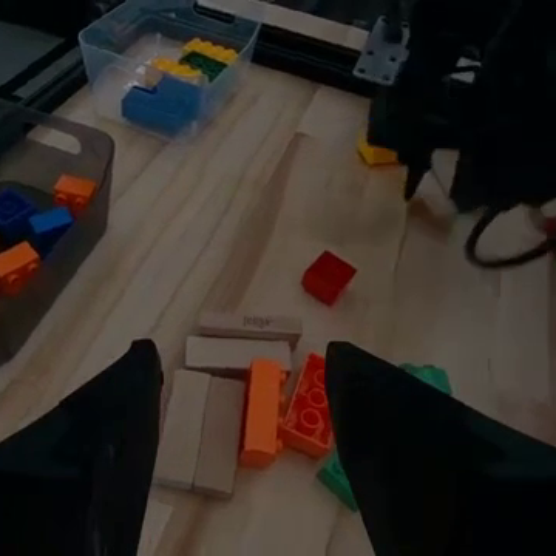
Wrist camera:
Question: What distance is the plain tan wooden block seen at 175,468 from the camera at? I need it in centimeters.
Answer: about 30.6 cm

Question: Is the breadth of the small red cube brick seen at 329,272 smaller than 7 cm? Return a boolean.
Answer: true

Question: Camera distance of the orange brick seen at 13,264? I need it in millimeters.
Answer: about 363 mm

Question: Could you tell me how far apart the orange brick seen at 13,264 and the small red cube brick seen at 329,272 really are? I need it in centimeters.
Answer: about 24.4 cm

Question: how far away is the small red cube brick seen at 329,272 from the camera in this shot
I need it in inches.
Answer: about 15.9 in

